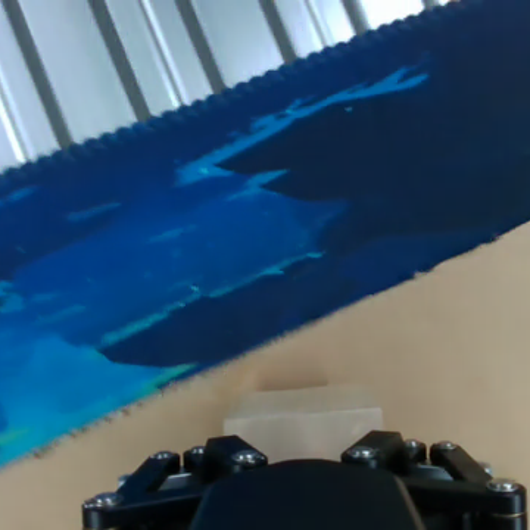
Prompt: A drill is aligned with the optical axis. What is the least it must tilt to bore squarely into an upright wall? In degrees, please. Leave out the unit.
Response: 83

